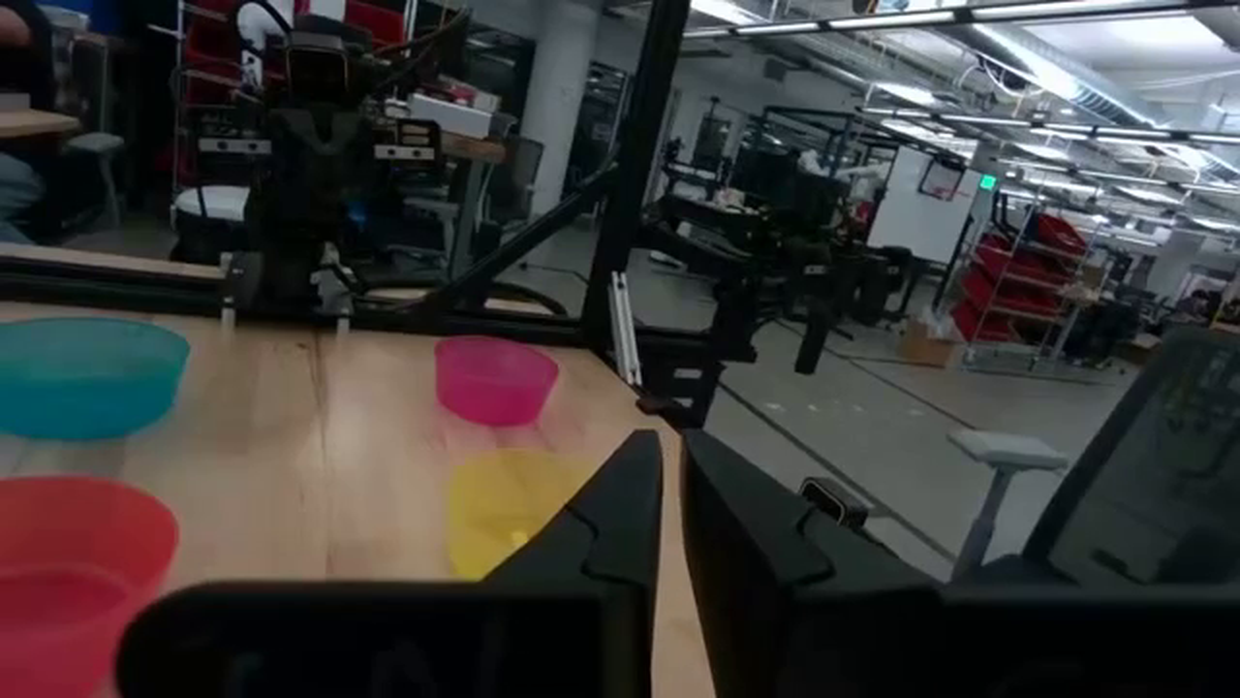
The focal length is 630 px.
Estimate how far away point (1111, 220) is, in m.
5.10
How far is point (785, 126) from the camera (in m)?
5.17
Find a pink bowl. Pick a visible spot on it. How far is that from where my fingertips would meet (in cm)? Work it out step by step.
Where the fingertips would meet: pixel (682, 464), depth ≈ 11.0 cm
Pink bowl: pixel (485, 390), depth ≈ 55.4 cm
Forward = object depth - fingertip depth = 55.4 - 11.0 = 44.4 cm
Right of the fingertips ≈ -13.3 cm
Down from the fingertips ≈ 1.2 cm
Total distance = √(forward² + right² + down²) = √(44.4² + (-13.3)² + 1.2²) = 46.4 cm
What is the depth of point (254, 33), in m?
2.04
